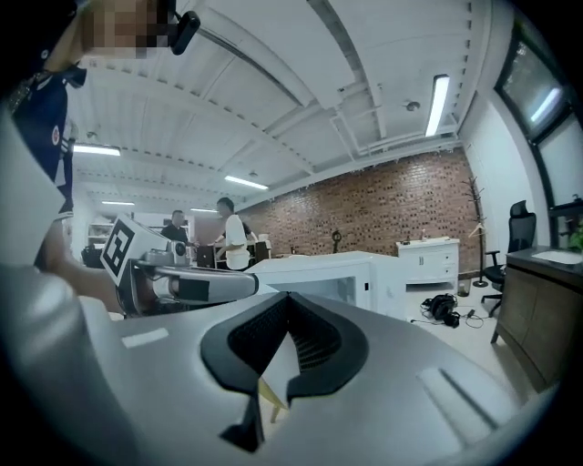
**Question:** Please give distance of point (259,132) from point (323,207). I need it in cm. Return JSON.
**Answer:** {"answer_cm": 209}

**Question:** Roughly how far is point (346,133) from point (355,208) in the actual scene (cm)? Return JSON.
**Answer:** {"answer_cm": 150}

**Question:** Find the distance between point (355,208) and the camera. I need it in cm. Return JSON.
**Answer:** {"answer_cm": 274}

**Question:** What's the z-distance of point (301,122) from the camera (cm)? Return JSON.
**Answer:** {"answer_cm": 189}

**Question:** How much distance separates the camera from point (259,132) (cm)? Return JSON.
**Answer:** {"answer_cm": 196}

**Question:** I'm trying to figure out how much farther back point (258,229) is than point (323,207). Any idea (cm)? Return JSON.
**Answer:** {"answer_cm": 136}

